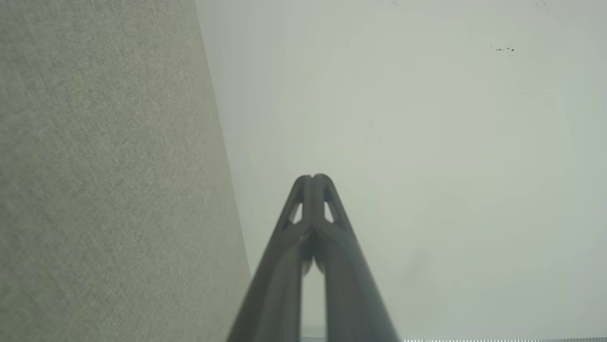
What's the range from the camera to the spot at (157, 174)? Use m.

approx. 0.250 m

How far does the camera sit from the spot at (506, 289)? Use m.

approx. 0.831 m

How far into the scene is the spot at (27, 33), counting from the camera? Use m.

approx. 0.141 m

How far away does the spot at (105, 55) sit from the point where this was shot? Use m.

approx. 0.191 m

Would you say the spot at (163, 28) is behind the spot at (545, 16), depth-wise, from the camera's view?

no

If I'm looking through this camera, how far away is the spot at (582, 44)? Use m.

approx. 0.518 m

